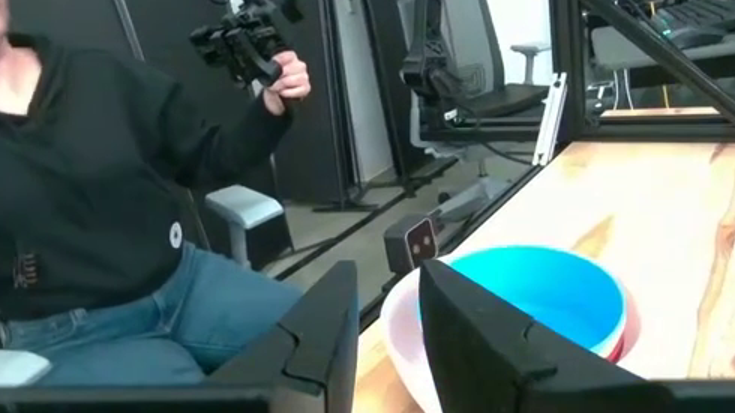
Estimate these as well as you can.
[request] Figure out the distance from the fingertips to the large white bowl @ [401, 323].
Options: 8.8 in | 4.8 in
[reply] 8.8 in
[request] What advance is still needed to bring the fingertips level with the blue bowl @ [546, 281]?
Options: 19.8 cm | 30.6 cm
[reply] 19.8 cm
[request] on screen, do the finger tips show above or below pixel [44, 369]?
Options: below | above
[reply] above
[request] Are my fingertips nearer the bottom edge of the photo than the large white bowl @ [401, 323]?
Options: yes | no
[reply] no
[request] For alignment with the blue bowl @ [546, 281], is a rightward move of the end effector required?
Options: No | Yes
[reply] Yes
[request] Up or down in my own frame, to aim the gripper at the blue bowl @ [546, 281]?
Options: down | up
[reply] down
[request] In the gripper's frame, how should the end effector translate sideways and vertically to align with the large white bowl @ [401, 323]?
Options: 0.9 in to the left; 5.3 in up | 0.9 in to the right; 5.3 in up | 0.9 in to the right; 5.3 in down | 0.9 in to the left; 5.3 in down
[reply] 0.9 in to the right; 5.3 in down
